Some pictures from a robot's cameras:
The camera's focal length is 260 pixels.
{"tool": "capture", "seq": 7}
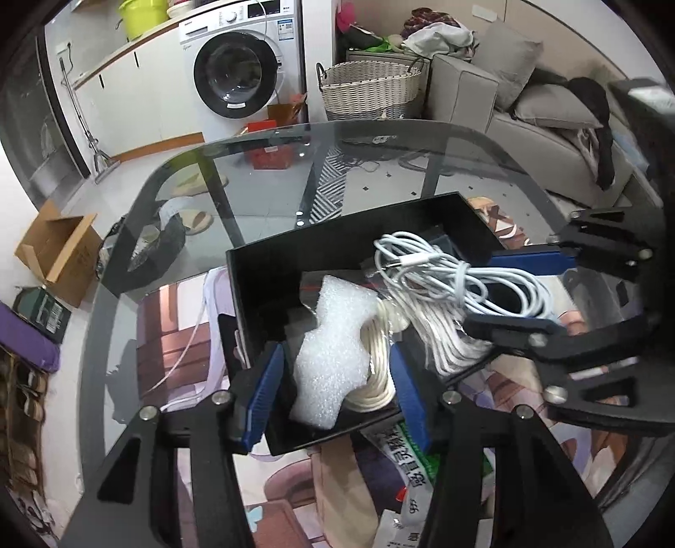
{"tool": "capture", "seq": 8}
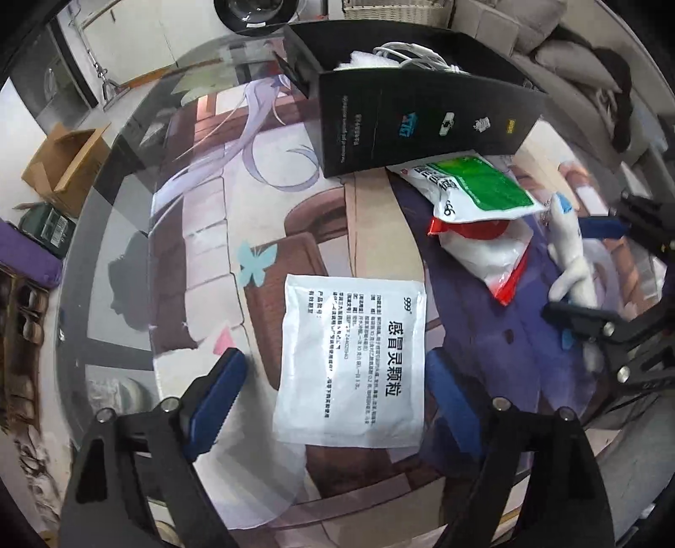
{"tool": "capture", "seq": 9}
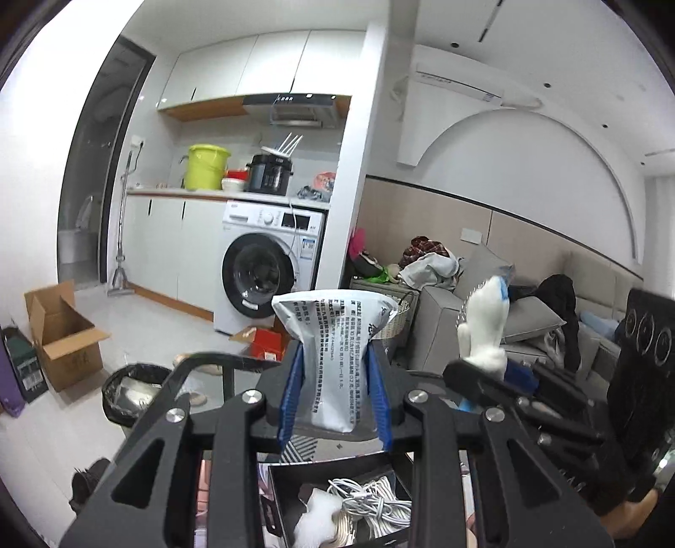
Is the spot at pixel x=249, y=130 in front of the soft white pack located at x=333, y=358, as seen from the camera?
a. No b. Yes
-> a
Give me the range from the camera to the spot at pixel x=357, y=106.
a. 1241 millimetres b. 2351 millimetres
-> a
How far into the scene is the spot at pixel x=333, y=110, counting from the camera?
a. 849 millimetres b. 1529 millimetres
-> b
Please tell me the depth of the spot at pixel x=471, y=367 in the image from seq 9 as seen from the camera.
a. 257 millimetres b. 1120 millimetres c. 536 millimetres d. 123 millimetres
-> d
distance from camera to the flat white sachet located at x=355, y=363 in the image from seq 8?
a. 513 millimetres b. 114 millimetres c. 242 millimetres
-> b
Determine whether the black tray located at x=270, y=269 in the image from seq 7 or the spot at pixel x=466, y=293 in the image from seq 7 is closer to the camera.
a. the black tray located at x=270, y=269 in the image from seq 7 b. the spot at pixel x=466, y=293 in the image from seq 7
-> b
